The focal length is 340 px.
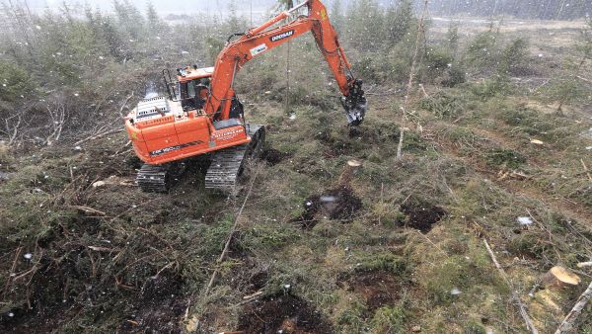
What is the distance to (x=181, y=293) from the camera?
5.57 metres

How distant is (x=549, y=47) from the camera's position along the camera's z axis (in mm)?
24469

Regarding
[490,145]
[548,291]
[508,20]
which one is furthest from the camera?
[508,20]

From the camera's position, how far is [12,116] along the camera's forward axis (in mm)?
11211

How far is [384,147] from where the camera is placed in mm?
9953

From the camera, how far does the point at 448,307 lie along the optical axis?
16.8 ft

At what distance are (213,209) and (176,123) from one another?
2.15 m

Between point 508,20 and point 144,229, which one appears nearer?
point 144,229

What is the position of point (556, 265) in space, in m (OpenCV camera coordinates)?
(4.33, 1.63, 5.60)

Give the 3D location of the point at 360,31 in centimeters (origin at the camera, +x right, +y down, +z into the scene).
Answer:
(440, -923, 2297)

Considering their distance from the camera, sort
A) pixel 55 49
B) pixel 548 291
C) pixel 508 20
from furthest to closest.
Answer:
pixel 508 20, pixel 55 49, pixel 548 291

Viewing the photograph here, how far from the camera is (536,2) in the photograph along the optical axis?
44.7 m

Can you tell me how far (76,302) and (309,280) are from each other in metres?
3.78

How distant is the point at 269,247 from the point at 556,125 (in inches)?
392

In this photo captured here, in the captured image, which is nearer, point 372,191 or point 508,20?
point 372,191

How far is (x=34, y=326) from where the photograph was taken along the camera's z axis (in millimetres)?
5164

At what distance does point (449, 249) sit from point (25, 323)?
7.03 m

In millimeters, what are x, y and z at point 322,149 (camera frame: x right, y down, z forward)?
(763, -504, 9852)

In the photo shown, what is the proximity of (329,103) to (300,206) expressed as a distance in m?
6.87

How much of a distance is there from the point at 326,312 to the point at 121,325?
3.10 metres

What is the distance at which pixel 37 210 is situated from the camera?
6.25 metres

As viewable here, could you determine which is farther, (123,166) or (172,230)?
(123,166)

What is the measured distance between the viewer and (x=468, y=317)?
4.91 m
